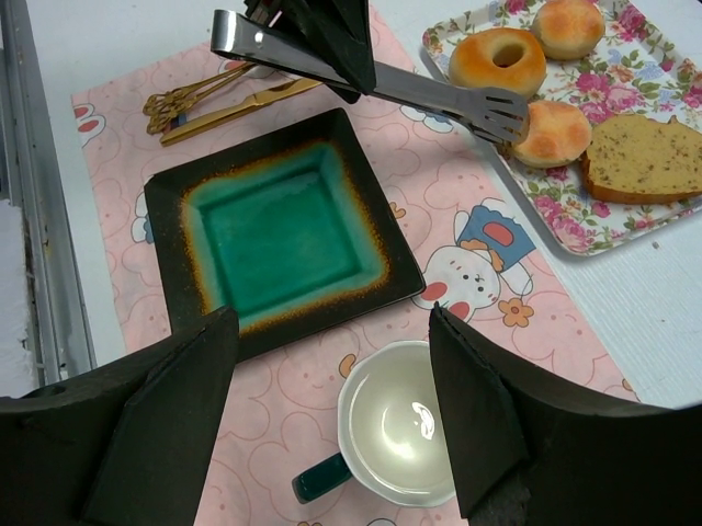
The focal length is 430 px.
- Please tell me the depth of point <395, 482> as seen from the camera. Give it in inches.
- 8 in
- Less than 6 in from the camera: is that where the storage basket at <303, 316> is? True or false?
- not in view
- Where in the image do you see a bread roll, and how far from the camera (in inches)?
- <554, 132>, 14 in
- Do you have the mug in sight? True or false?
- true
